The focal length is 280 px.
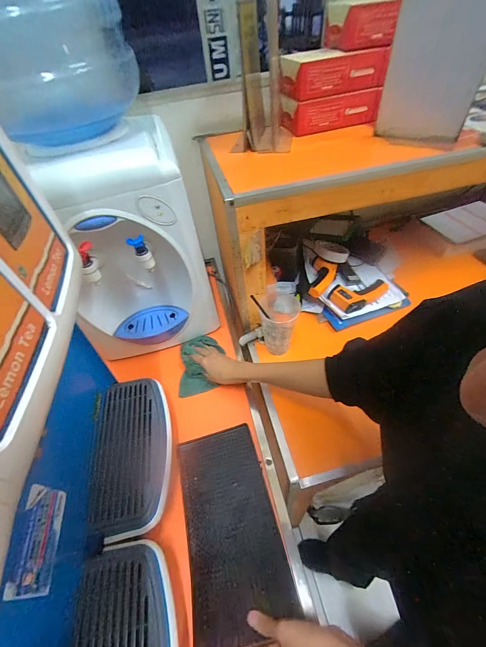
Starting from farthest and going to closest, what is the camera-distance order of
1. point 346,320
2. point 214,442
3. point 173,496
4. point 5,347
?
point 346,320 > point 214,442 > point 173,496 > point 5,347

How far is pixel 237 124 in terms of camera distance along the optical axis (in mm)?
707

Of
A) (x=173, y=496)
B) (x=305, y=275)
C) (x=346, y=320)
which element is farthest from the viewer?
(x=305, y=275)

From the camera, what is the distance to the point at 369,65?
56.6cm

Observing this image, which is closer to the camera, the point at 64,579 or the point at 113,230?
the point at 64,579

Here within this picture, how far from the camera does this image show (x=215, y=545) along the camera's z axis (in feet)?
1.502

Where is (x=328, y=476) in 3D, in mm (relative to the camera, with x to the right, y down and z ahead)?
(151, 272, 510)

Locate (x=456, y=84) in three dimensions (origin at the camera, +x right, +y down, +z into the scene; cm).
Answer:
(41.4, -46.5, 55.4)

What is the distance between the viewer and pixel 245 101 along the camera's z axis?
659 mm

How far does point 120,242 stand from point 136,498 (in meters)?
0.435

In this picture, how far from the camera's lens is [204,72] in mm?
1028

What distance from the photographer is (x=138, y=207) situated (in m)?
0.448

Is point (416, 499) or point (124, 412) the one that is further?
point (124, 412)

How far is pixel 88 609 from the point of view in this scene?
0.346 m

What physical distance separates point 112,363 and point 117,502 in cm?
33.8

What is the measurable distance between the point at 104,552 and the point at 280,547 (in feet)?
0.862

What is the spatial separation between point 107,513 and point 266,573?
25.9 centimetres

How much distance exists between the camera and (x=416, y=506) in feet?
1.308

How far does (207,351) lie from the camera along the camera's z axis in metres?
0.671

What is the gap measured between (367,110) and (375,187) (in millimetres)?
243

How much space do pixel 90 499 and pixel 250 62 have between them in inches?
35.28

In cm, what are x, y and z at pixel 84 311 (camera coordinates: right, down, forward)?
(-32.5, -2.5, 57.3)

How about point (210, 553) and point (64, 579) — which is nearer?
point (64, 579)
